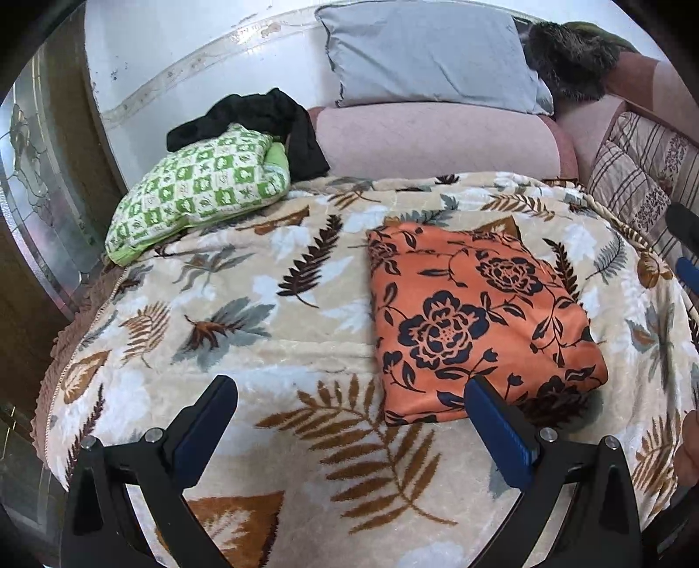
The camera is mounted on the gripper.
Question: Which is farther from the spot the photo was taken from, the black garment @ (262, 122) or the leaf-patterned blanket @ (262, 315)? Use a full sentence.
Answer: Comparing the black garment @ (262, 122) with the leaf-patterned blanket @ (262, 315), the object at greater depth is the black garment.

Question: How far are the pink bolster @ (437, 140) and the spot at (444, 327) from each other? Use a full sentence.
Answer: From the pink bolster @ (437, 140) to the spot at (444, 327) it is 49.9 centimeters.

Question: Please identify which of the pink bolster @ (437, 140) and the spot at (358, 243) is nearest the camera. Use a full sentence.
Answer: The nearer to the camera, of the pink bolster @ (437, 140) and the spot at (358, 243), is the spot at (358, 243).

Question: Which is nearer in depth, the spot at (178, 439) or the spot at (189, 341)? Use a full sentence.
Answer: Looking at the spot at (178, 439) and the spot at (189, 341), the camera sits closer to the spot at (178, 439).

